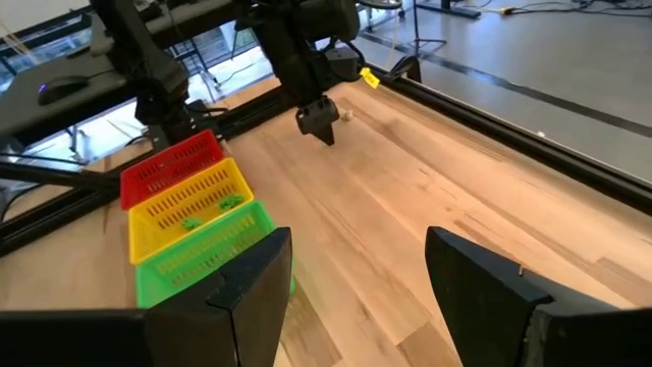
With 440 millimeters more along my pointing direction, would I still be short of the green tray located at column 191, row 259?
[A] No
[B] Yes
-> A
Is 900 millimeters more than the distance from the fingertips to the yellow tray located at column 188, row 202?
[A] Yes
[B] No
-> A
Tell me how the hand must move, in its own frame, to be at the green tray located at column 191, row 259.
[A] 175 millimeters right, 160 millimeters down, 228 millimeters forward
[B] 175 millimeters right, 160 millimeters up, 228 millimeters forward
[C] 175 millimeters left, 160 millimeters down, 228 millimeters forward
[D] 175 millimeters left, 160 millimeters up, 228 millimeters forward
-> C
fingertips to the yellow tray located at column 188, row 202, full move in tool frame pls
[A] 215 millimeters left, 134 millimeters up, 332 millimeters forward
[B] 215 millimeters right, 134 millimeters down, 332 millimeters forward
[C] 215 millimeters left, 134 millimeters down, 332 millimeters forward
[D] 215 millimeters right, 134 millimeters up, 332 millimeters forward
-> C
